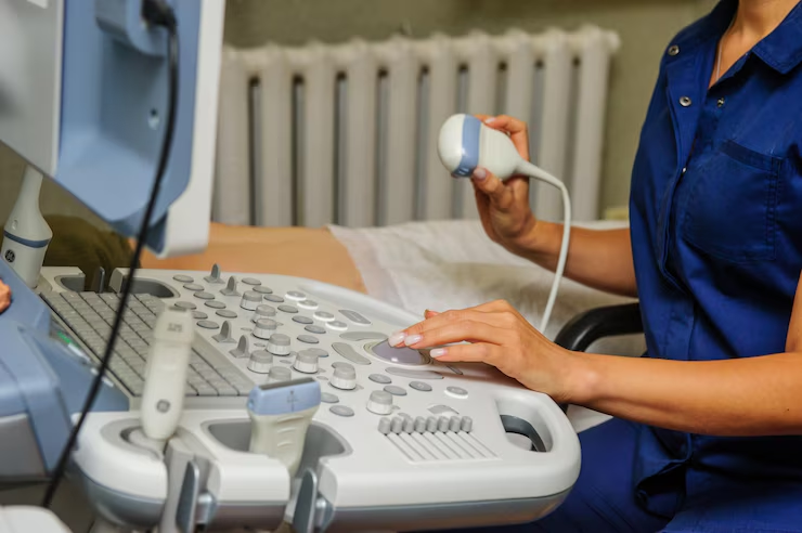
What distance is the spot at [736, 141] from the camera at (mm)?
1784 mm
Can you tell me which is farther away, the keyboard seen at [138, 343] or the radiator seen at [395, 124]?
The radiator
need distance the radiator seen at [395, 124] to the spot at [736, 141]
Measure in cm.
129.0 cm
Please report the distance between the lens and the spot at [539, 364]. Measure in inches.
65.1 in
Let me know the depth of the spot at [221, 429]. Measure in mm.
1476 mm
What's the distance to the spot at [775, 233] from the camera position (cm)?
176.6 cm
